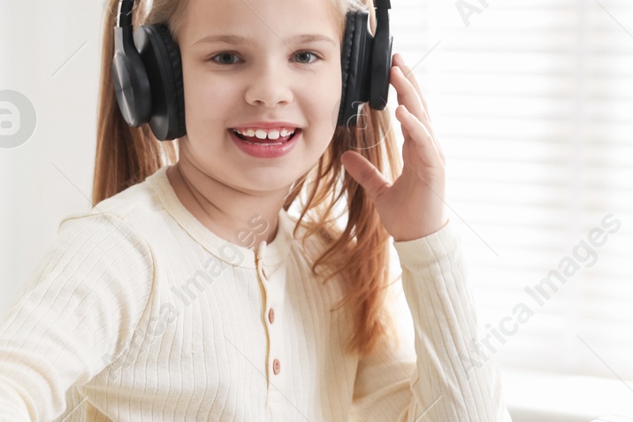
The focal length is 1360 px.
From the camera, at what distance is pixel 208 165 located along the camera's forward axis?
1189mm

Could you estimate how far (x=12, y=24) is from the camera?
3.52 metres

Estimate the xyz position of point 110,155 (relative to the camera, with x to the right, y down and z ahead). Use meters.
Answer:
(-0.20, -0.05, 1.33)

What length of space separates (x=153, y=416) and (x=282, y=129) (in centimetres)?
27

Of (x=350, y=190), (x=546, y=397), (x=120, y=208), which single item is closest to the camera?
(x=120, y=208)

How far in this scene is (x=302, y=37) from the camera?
1.18m

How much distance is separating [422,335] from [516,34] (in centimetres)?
200

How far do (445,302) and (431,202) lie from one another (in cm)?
9

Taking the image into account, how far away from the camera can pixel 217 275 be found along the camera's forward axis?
119cm

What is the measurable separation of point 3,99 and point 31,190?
250 millimetres

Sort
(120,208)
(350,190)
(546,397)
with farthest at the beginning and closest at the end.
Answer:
(546,397) > (350,190) > (120,208)

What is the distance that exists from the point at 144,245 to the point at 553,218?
6.95ft

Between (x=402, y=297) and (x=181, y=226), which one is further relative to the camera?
(x=402, y=297)

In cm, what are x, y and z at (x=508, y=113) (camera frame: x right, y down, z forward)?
(43, -22, 314)

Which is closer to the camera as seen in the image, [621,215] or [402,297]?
[402,297]

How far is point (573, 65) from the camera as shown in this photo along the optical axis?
3084 mm

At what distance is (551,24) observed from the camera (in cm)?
310

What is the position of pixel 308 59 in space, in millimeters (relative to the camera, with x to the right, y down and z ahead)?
(-8, -131, 1202)

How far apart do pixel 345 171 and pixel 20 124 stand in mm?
2351

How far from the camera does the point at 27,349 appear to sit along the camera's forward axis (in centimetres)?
91

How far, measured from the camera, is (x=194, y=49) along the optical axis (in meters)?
1.17

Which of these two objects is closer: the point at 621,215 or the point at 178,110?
the point at 178,110

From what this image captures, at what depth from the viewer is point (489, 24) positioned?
3155mm
